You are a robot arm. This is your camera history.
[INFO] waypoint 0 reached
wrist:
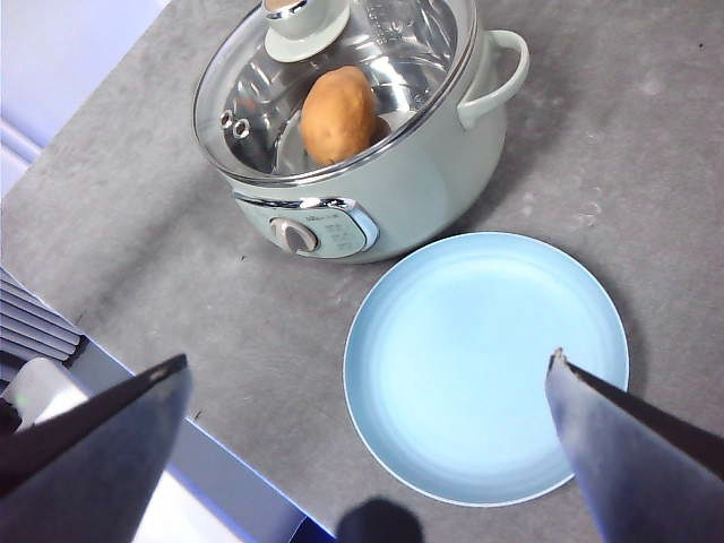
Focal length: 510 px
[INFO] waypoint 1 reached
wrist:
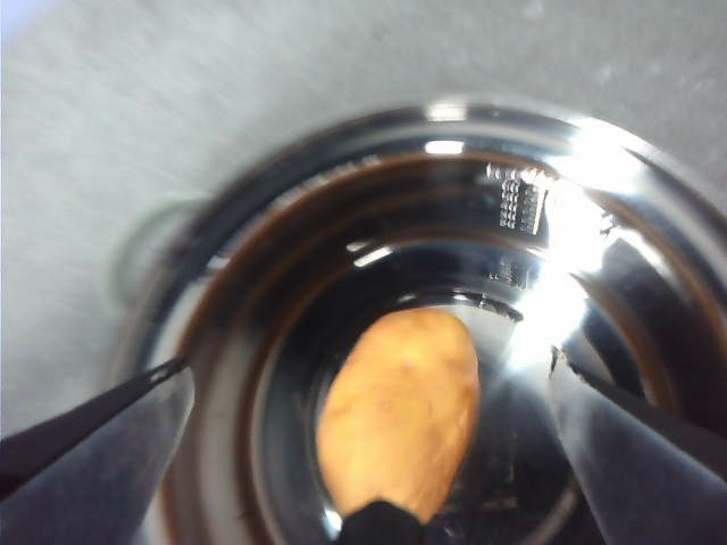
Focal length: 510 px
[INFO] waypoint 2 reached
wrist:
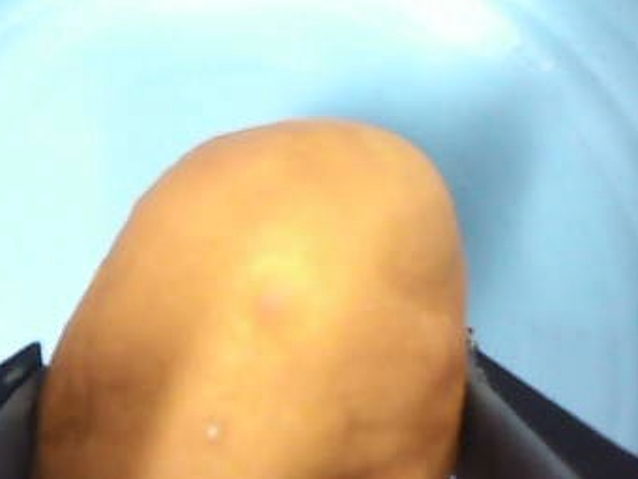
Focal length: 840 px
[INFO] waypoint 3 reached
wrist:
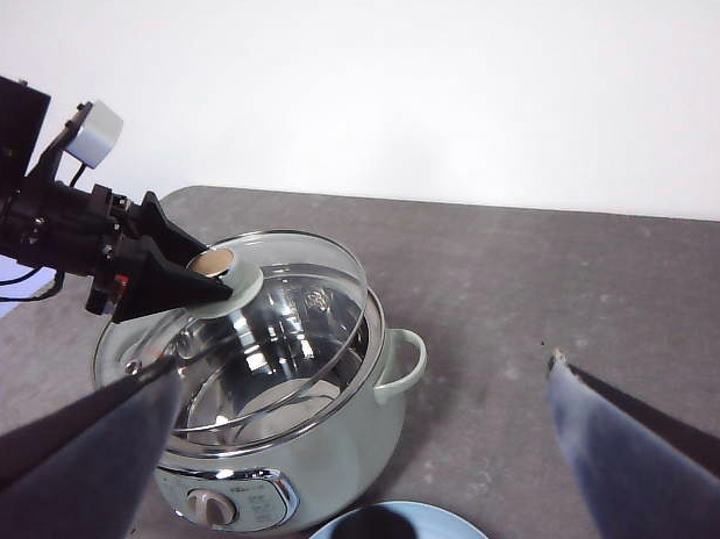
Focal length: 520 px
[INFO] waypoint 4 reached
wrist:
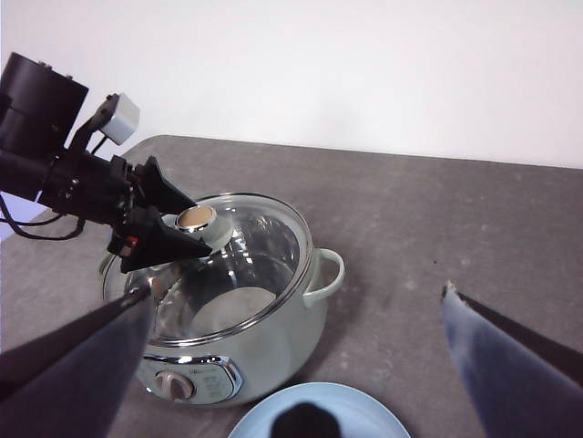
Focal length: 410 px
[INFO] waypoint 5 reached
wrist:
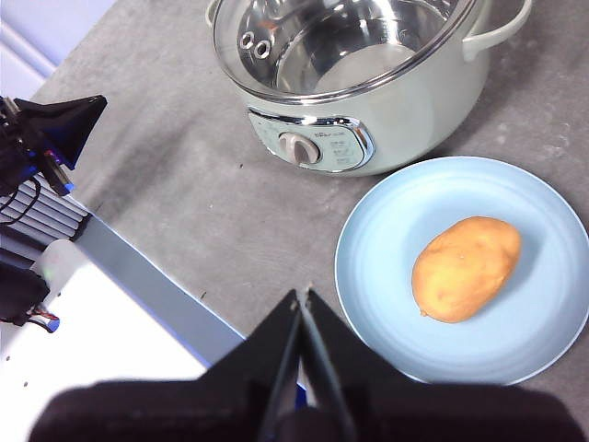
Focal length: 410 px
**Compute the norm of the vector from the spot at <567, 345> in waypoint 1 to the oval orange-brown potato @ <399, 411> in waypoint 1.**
10.5 centimeters

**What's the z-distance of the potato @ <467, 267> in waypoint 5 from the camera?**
30.3 centimeters

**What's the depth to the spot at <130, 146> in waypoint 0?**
69.0 centimeters

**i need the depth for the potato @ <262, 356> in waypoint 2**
9.5 centimeters

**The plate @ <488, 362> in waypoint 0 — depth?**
37.7 centimeters

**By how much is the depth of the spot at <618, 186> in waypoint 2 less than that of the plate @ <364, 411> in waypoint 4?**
26.3 centimeters

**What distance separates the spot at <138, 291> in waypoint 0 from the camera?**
55.4 centimeters

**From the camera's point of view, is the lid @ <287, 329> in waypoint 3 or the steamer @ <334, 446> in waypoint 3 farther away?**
The lid

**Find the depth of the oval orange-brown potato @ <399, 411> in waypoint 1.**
19.4 centimeters

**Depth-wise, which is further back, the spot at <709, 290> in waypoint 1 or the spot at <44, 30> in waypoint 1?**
The spot at <44, 30> in waypoint 1

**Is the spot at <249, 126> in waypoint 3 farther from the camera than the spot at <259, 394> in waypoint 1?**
Yes

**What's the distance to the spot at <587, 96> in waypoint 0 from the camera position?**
45.5 centimeters

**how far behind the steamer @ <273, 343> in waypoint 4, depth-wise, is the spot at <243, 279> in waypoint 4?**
16.2 centimeters

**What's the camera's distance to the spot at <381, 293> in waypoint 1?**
28.5 centimeters

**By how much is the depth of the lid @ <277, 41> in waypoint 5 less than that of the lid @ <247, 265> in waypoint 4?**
11.7 centimeters

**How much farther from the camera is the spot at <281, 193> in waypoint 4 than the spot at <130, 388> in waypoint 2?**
68.0 centimeters

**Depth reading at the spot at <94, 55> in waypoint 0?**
119.5 centimeters

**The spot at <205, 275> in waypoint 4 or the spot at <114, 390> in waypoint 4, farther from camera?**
The spot at <205, 275> in waypoint 4

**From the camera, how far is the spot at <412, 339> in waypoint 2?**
10.5 centimeters

